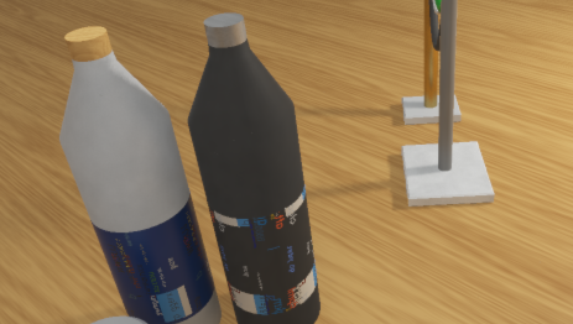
Depth of the spot at pixel (155, 320) from the viewer? (in centimetres) Roughly is fine.
59 centimeters
distance from camera to the spot at pixel (141, 215)? (in centimetres) Roughly is fine.
52 centimeters
Depth reading at the bottle at (254, 187)? (in centimetres) Roughly is fine.
51 centimeters
From this vantage point, how far off is the spot at pixel (202, 245)? (in centimetres) Roughly is fine.
59 centimeters
Let me check the distance from the spot at pixel (170, 254) to the bottle at (254, 187). (in centimetres) Roughly is fine.
11 centimeters
